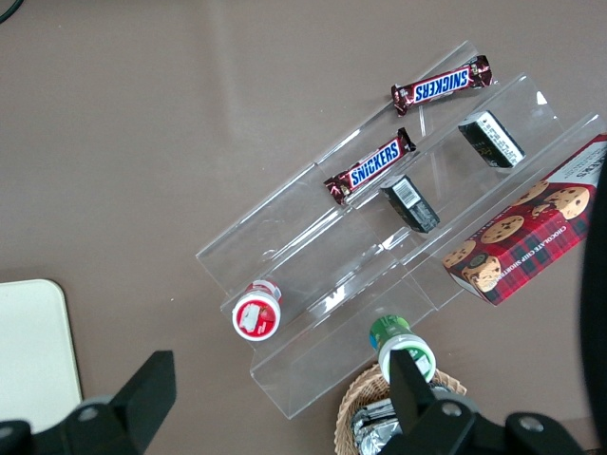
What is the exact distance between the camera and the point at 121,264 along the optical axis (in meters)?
0.589

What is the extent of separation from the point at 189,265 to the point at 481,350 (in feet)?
1.578

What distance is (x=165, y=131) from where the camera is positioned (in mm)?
568

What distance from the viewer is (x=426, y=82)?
1.706 feet

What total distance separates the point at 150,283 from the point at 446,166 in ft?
1.614

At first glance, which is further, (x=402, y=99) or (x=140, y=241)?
(x=140, y=241)

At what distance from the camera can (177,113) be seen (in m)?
0.566

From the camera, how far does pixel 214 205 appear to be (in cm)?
57.9

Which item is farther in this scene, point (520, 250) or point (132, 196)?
point (132, 196)

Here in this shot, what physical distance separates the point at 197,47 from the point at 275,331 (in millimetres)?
422

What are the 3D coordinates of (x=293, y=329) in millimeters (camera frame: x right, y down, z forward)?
(-16, 153, 567)

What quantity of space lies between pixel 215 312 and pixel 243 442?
0.220m

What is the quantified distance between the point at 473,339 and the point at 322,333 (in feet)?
0.887

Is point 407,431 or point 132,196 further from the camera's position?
point 132,196

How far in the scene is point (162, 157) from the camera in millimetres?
572

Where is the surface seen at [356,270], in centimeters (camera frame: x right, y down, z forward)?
(8.2, 6.6, 58.3)

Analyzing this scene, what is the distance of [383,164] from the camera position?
0.505 m

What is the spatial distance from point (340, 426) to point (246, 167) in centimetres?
41.7

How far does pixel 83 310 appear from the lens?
597 millimetres

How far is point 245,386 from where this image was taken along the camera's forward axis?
0.611 m

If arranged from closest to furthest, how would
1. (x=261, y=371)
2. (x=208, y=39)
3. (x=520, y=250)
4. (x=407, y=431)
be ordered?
(x=407, y=431) < (x=520, y=250) < (x=261, y=371) < (x=208, y=39)

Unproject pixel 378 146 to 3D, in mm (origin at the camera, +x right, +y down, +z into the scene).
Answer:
(112, -121, 560)

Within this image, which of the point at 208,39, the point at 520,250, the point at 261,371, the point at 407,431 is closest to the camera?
the point at 407,431
